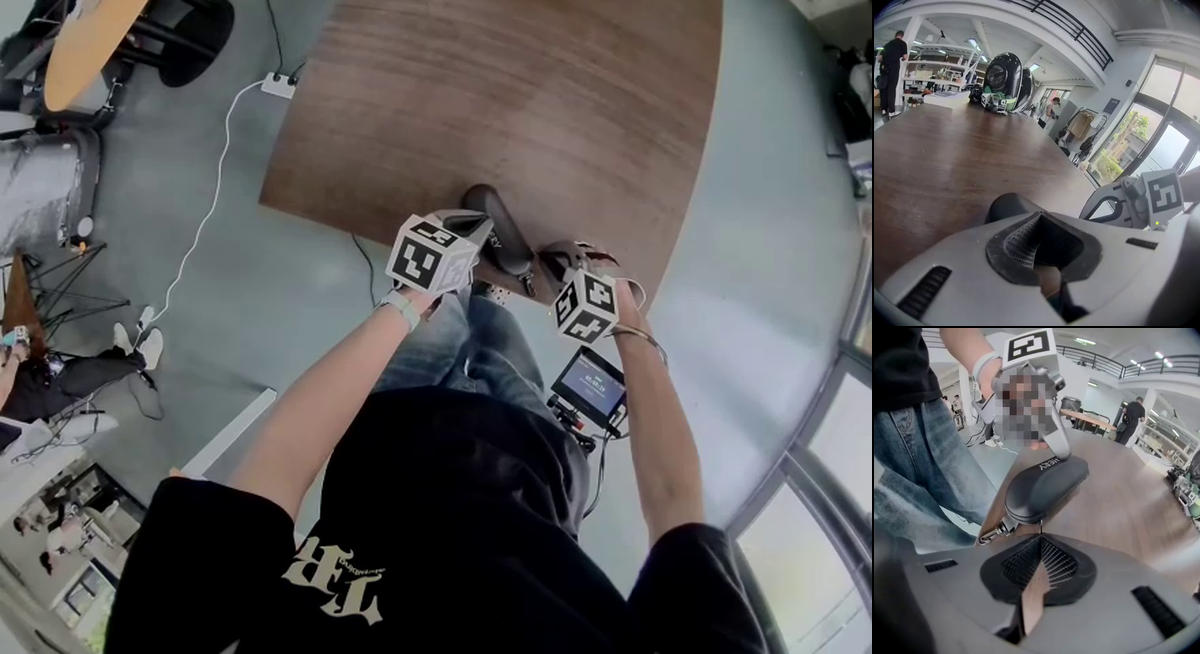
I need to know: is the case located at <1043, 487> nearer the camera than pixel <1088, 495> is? yes
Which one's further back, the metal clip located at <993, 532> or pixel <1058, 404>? pixel <1058, 404>
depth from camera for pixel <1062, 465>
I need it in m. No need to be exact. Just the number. 0.13
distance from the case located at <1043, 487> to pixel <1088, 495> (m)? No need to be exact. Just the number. 0.12
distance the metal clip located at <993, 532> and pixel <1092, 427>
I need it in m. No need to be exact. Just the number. 2.15
